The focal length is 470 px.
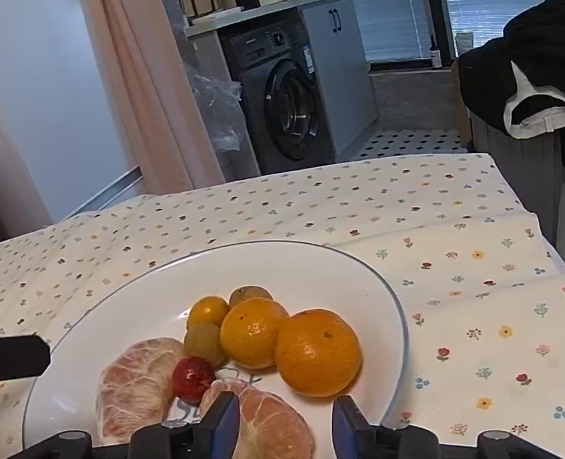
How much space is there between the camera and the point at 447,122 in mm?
2500

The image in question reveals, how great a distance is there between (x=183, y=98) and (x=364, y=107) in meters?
1.50

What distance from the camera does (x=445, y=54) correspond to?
94.86 inches

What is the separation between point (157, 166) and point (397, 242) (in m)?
1.07

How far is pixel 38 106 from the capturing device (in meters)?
0.98

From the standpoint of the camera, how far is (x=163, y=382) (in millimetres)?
238

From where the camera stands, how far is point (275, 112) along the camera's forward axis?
1.79 m

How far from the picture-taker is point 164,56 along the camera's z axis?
1.22 m

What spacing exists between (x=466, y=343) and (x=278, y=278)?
0.12m

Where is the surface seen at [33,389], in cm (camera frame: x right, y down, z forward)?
(-13.9, 8.5, 22.3)

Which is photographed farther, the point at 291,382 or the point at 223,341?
the point at 223,341

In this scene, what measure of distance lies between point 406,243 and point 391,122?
2.54 metres

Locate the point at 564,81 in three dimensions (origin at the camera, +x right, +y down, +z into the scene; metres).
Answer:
(0.599, -0.338, 0.844)

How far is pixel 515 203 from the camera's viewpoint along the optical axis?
34.2 centimetres

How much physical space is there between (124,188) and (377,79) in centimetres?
185.2

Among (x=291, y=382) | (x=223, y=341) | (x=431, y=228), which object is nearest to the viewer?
(x=291, y=382)

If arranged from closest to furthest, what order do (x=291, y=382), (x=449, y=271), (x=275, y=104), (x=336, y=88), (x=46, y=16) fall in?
(x=291, y=382) < (x=449, y=271) < (x=46, y=16) < (x=275, y=104) < (x=336, y=88)

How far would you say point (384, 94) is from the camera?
264.0 cm

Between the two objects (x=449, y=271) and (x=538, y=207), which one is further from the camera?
(x=538, y=207)

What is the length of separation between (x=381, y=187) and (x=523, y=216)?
0.14m

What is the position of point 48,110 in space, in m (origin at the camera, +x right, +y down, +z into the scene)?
(-0.555, -0.302, 1.005)

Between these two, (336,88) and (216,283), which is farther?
(336,88)

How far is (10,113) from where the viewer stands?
91.7 centimetres
